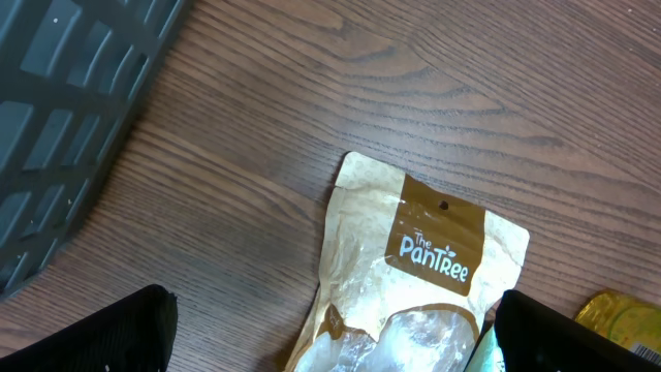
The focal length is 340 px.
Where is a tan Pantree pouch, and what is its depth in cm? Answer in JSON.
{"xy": [423, 253], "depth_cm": 21.4}
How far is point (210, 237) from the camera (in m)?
0.232
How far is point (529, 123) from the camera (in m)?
0.247
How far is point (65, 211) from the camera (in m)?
0.194
